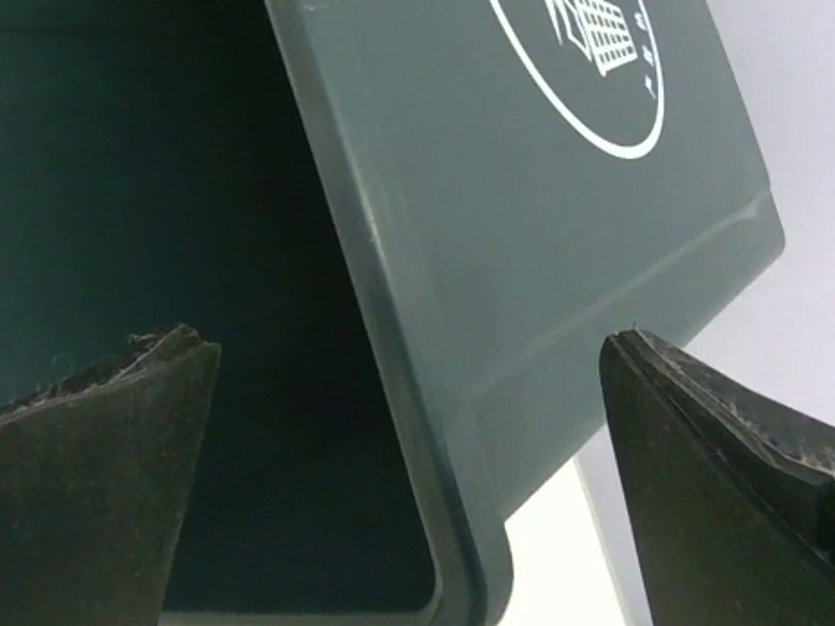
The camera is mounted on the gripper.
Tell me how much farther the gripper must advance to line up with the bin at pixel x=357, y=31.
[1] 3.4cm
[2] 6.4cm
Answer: [2]
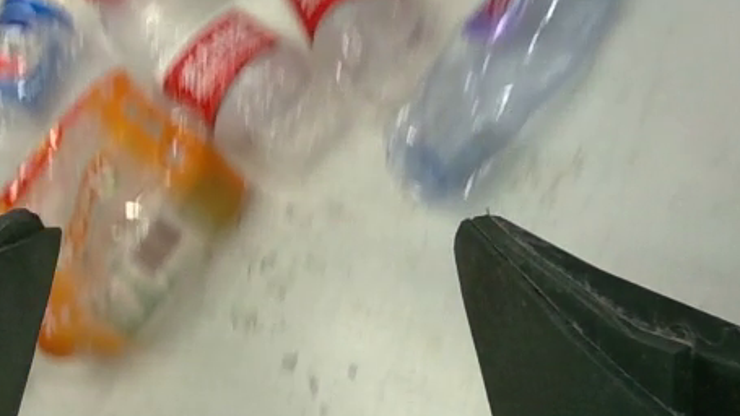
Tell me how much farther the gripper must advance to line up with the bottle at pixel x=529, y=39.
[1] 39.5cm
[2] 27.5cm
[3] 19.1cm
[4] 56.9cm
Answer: [3]
